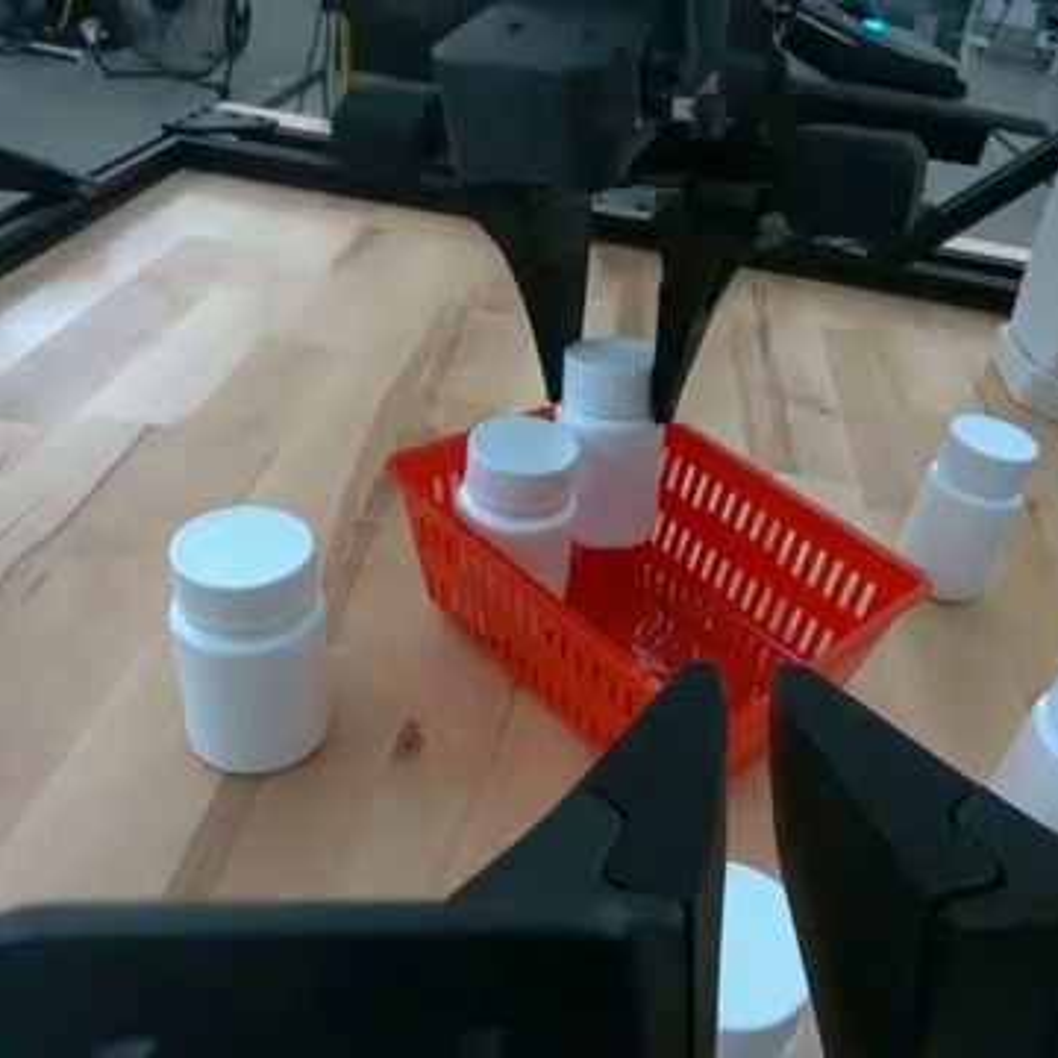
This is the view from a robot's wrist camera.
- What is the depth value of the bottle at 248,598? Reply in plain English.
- 23.7 centimetres from the camera.
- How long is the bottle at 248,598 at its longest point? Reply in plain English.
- It's about 7.6 centimetres long.
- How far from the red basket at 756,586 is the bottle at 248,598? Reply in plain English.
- I'd say 18.1 centimetres.
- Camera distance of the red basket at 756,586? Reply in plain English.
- I'd estimate 35.3 centimetres.
